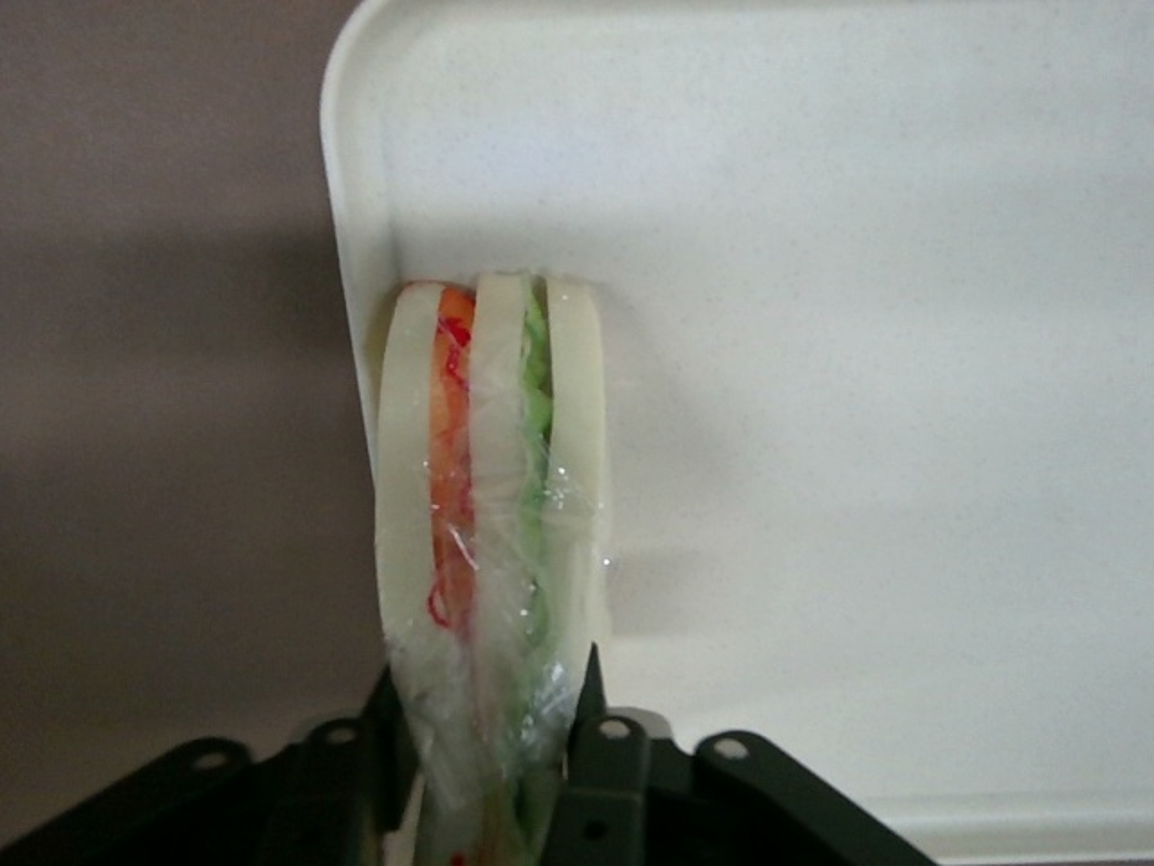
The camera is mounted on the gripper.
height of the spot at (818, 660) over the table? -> Its height is 0 mm.
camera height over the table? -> It's 184 mm up.
